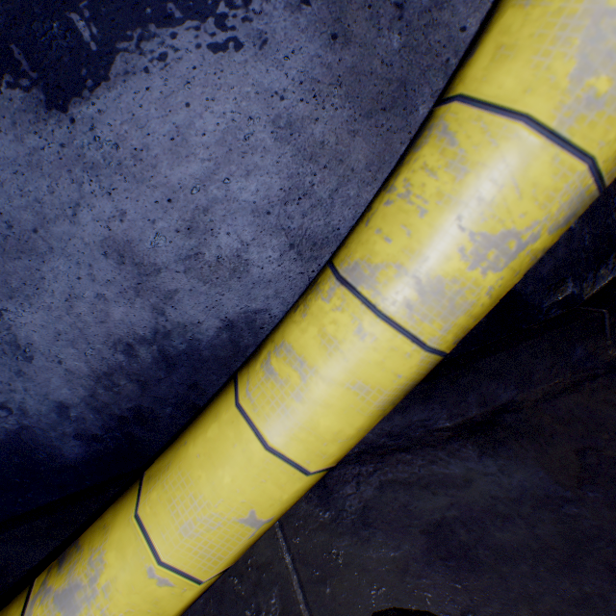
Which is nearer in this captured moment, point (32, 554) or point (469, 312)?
point (469, 312)

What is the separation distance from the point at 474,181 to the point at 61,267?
1.46 metres

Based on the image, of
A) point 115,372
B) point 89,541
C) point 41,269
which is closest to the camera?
point 89,541

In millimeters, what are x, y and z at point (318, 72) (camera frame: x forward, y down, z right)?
(1011, -772, 33)

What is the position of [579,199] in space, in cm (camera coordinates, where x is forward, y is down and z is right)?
(64, -23, 57)

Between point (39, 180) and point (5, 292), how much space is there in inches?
19.0

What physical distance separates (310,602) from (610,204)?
80.6 inches

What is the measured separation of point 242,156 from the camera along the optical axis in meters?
1.11

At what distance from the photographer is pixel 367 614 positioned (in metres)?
1.05

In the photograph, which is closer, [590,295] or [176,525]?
[176,525]

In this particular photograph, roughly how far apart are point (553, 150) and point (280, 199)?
81cm

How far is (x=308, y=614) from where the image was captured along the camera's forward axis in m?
1.10

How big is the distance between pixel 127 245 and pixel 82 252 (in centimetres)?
18

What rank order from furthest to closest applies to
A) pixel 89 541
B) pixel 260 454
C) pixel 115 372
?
pixel 115 372, pixel 89 541, pixel 260 454

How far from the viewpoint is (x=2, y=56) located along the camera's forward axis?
101cm

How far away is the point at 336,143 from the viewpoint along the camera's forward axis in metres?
1.08

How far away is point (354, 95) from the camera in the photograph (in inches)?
41.0

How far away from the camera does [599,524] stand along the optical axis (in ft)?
3.31

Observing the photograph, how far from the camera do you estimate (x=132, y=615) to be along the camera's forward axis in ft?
2.85

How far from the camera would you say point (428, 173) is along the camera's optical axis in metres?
0.67

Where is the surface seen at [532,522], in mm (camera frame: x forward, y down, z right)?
(1060, 737, 773)

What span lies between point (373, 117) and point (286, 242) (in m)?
0.53

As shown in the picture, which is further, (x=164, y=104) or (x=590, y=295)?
(x=590, y=295)
